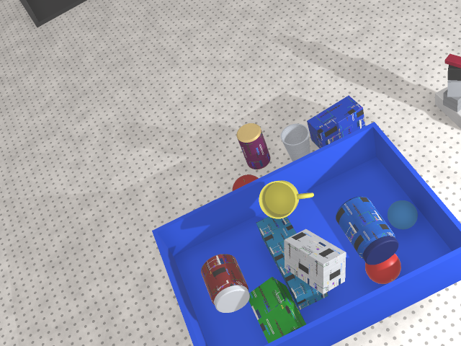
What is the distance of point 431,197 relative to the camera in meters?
1.260

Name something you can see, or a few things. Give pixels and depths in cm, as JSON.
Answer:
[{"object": "box", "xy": [275, 309], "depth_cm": 123.4}, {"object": "jar", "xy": [225, 283], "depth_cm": 123.7}]

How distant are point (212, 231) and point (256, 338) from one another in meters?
0.301

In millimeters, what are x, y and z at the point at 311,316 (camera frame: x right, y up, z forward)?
(178, -314, 1287)

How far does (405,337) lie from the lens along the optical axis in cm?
120.7

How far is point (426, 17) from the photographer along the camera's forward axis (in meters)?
1.780

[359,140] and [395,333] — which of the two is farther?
[359,140]

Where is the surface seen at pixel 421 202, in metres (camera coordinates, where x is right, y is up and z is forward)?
(0.436, -0.066, 1.333)

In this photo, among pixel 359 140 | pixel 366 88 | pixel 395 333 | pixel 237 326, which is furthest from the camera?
pixel 366 88

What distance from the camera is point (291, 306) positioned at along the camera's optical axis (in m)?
1.246

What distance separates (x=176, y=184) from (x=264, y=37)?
0.623 metres

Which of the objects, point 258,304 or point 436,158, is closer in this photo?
point 258,304

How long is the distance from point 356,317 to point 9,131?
1349 millimetres

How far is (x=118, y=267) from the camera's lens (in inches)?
59.51

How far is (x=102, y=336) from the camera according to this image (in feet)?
4.588

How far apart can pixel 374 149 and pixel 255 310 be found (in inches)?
20.57

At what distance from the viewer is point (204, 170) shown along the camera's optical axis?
1.638 metres

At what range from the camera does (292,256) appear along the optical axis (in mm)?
1225
